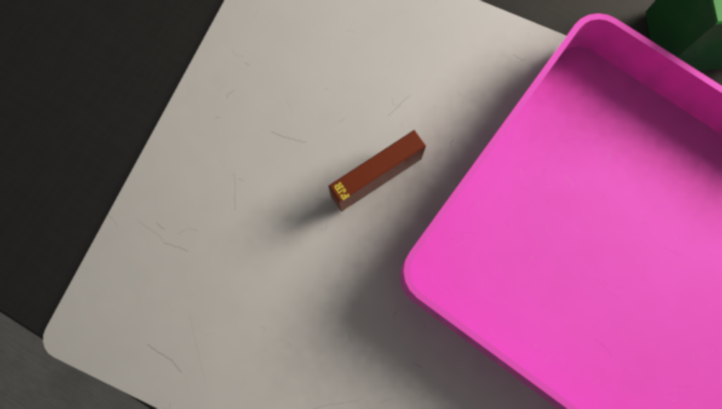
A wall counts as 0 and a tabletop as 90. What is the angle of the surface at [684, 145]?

90 deg.

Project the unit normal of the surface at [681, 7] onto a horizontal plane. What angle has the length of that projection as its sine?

90 deg.

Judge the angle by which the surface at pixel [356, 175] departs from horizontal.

0 deg.

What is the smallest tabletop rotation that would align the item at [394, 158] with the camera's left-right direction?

34 deg.

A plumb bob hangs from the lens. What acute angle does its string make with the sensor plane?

79 deg.

